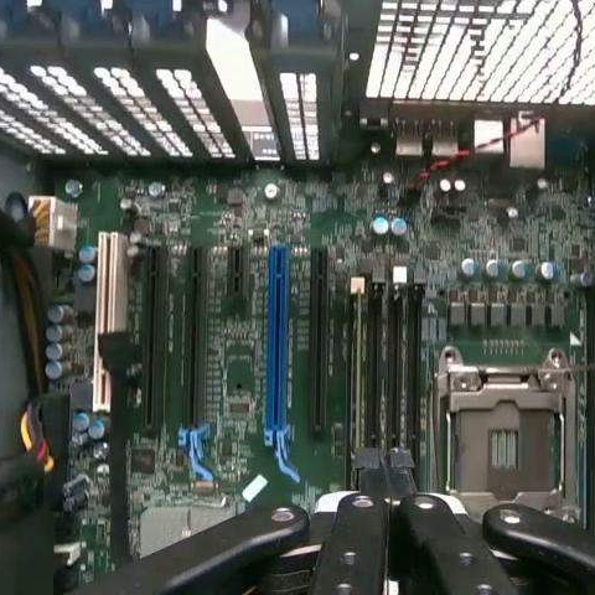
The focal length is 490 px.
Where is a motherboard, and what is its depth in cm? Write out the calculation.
Pixel: (314, 316)
Edges: (49, 375), (572, 368)
Span in the image = sqrt((572 - 49)**2 + (375 - 368)**2) = 523 px
Physical span ~ 26.3 cm
Distance from the camera = focal length * physical span / span in the image = 490 * 26.3 / 523 = 24.6 cm
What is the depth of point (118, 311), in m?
0.237
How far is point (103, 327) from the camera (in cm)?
23.1
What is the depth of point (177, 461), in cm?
24.4
